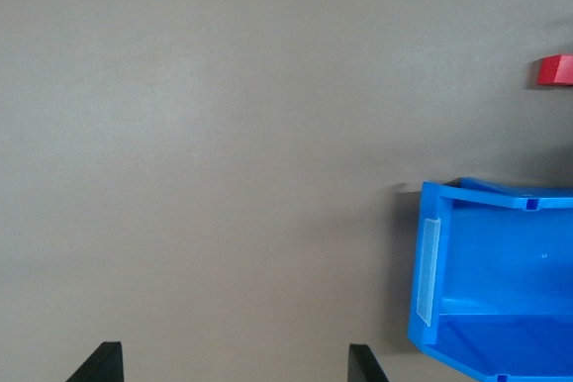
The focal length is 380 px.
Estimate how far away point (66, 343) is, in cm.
62.8
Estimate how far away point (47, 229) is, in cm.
58.0
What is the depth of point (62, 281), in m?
0.60
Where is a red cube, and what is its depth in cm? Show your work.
Location: (556, 70)
Endpoints: (554, 55), (554, 85)
Apparent span = 85 - 55 = 30 px
Physical span: about 3.7 cm
Distance = focal length * physical span / apparent span = 380 * 3.7 / 30 = 46.9 cm
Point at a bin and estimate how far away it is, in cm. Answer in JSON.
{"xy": [496, 279], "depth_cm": 57.2}
